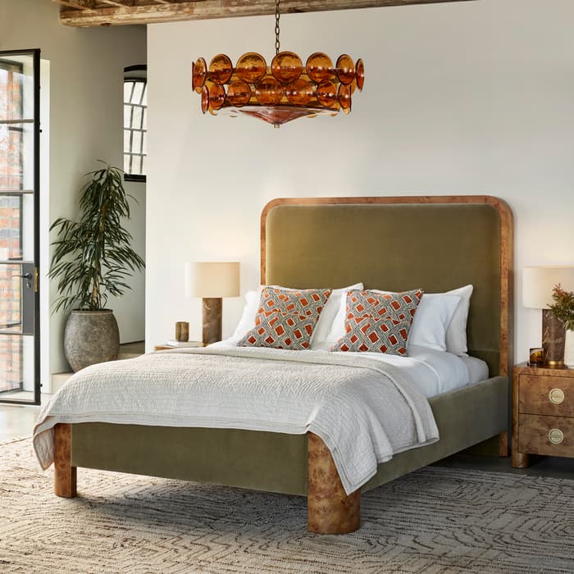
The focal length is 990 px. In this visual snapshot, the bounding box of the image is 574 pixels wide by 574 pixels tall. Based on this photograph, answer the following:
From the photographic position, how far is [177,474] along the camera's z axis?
4.48 m

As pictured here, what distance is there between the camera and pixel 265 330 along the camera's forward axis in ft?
18.7

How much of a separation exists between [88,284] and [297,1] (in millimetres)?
2766

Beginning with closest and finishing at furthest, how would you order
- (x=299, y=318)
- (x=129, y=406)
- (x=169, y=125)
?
(x=129, y=406)
(x=299, y=318)
(x=169, y=125)

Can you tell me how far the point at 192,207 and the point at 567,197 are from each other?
2.56 meters

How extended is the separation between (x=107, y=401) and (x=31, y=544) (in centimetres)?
80

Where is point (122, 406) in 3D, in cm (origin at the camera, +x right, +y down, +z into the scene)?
(-75, 55, 452)

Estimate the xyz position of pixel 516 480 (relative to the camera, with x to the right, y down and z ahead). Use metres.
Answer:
(1.20, 1.01, 5.14)

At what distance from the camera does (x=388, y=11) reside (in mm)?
6227

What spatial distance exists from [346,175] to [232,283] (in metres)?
1.03

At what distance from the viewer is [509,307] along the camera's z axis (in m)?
5.86

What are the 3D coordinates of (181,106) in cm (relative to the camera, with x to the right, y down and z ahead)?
(-74, -127, 690)

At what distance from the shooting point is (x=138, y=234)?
926cm

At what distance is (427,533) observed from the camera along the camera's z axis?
4137mm

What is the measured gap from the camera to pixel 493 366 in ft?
19.3

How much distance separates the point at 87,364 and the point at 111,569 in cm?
407

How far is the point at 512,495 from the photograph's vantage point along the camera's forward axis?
4.80 meters

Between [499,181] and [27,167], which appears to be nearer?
[499,181]

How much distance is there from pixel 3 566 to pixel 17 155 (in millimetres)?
4193

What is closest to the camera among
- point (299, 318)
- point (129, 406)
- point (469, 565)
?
point (469, 565)

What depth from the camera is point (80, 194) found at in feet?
26.0

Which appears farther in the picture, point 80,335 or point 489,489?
point 80,335

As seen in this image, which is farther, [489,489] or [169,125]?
[169,125]
